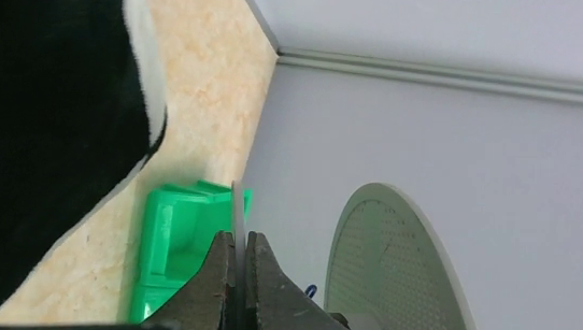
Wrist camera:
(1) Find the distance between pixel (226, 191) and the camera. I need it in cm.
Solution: Roughly 64.7 centimetres.
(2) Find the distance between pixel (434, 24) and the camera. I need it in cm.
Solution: Close to 74.9 centimetres.
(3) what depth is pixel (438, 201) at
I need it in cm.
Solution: Pixel (438, 201) sits about 84.1 centimetres away.
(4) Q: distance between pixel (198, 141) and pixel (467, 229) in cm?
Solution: About 48.0 centimetres.
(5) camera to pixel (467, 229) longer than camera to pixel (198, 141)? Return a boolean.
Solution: True
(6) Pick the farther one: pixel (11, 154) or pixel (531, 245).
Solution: Looks like pixel (531, 245).
